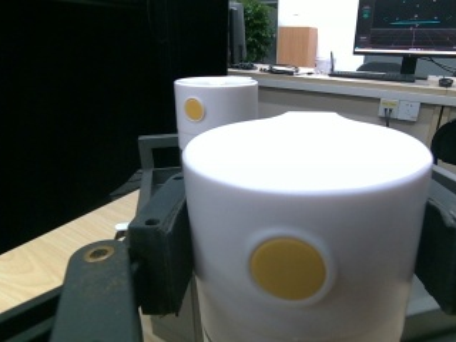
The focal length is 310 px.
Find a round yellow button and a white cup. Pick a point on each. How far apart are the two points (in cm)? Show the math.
Round yellow button: pixel (287, 261), depth ≈ 6.1 cm
White cup: pixel (308, 180), depth ≈ 5.9 cm
Offset in the image plane ≈ 1.7 cm
Depth offset = 6.1 - 5.9 = 0.2 cm
Distance = √(offset in the image plane² + depth offset²) = √(1.7² + 0.2²) = 1.7 cm
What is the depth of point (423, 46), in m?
1.60
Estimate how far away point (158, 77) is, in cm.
160.5
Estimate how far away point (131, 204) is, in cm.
58.5
